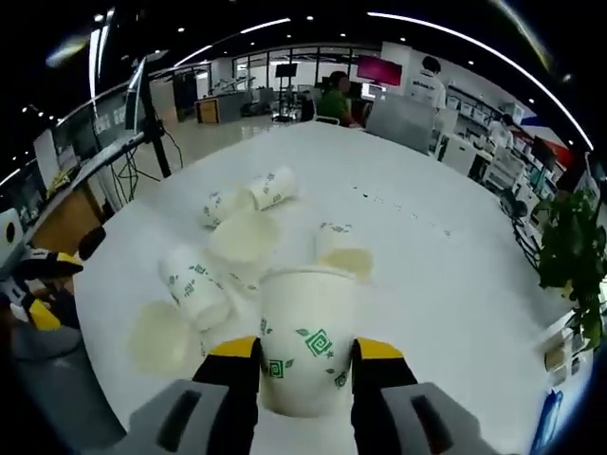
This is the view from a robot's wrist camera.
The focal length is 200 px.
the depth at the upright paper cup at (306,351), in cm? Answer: ~8.7 cm
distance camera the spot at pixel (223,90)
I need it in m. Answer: ~3.233 m
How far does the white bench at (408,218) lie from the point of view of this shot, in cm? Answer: ~37.5 cm
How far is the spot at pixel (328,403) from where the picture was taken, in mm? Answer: ~80 mm
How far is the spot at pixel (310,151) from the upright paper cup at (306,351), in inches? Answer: ~24.3 in
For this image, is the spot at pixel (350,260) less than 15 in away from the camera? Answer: Yes
